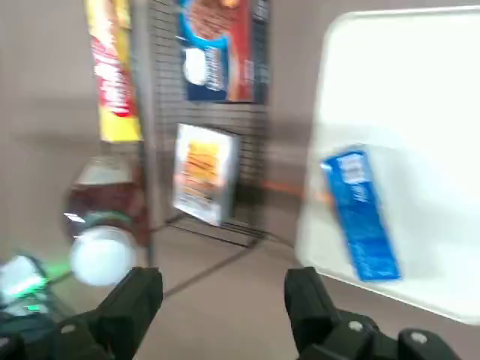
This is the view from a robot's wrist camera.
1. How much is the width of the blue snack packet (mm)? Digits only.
49
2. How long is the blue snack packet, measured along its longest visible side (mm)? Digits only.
177
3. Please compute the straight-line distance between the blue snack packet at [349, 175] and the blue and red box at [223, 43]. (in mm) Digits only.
255
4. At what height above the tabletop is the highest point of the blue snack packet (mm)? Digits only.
58
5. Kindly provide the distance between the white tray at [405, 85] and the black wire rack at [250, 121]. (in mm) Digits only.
231
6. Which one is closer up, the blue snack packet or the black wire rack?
blue snack packet
